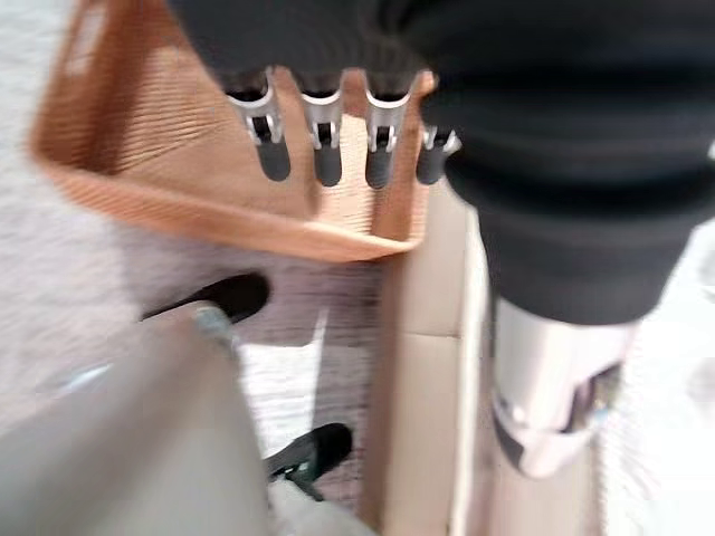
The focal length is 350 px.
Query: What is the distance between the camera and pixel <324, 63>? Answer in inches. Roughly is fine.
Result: 4 in
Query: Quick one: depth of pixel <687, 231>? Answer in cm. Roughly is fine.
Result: 7 cm
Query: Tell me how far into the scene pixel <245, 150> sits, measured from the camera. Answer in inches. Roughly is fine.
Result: 21 in
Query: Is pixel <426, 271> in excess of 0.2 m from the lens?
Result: yep
